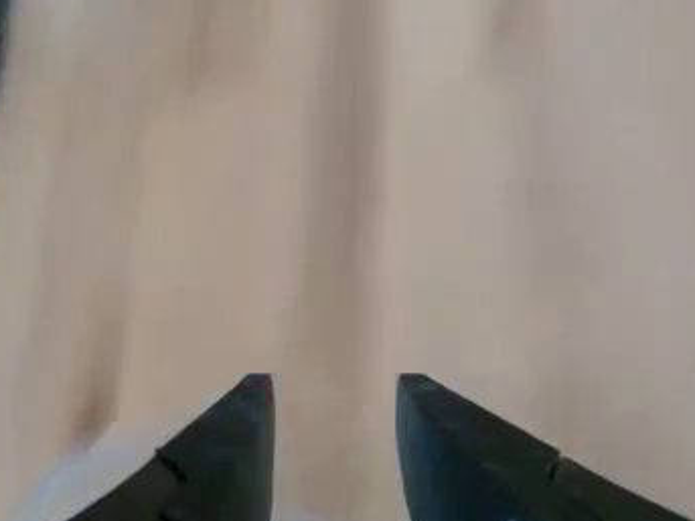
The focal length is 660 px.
Range to point column 481, row 274? Use inches. Roughly 7.6 inches.
Depth of point column 665, row 473 from the viewer? Use inches. Roughly 6.6 inches from the viewpoint.
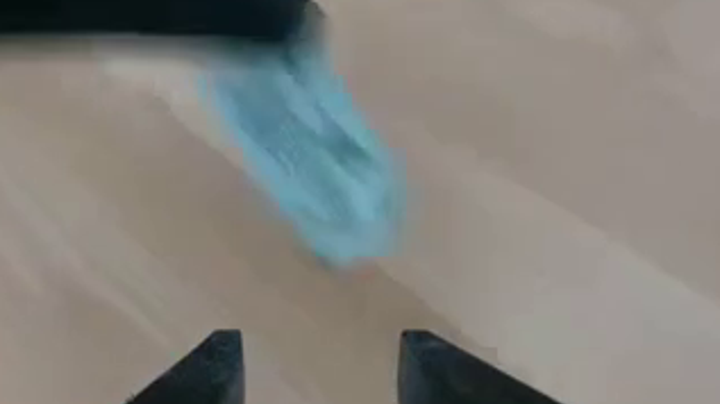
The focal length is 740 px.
Range to point column 339, row 382? Use inches. Roughly 9.1 inches.
Depth of point column 534, row 216 from the viewer? Use inches. Roughly 9.1 inches from the viewpoint.
